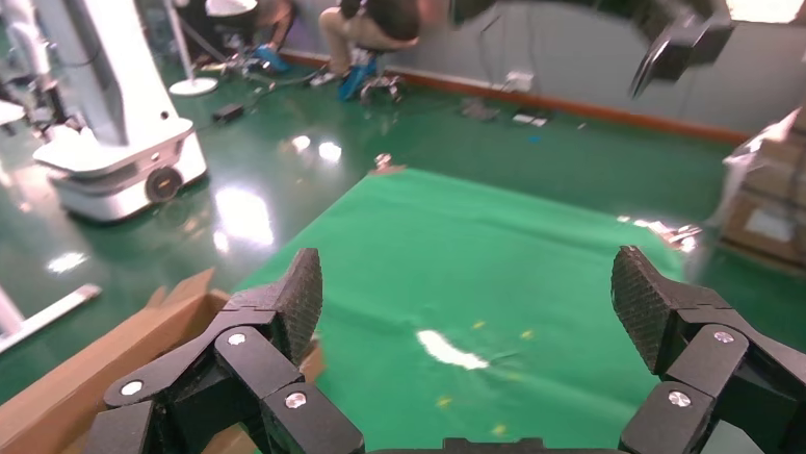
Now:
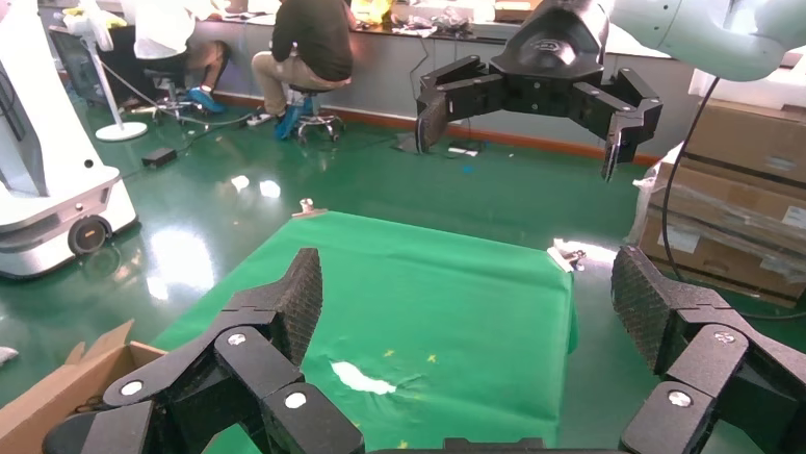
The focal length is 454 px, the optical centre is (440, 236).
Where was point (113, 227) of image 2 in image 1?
[185, 178]
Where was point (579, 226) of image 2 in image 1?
[658, 203]
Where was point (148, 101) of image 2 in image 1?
[217, 58]
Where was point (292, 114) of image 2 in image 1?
[356, 74]
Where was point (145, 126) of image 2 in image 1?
[214, 83]
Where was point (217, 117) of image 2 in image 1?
[283, 75]
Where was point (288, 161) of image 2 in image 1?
[350, 123]
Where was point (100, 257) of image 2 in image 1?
[172, 207]
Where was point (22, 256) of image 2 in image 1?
[105, 201]
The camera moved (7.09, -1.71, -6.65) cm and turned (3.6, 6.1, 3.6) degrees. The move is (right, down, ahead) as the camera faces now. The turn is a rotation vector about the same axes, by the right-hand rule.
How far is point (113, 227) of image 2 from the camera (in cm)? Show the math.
In image 1: (185, 178)
Lens distortion: small
Without the rotation = (185, 178) rotated by (-3.6, -6.1, -3.6) degrees = (116, 222)
Disparity in y = 222 - 227 = -5 px, too small to triangulate
Estimated depth ~ 230.8 cm
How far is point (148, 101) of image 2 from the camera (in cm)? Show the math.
In image 1: (217, 58)
Lens distortion: small
Without the rotation = (217, 58) rotated by (-3.6, -6.1, -3.6) degrees = (149, 97)
Disparity in y = 97 - 101 = -4 px, too small to triangulate
Estimated depth ~ 397.4 cm
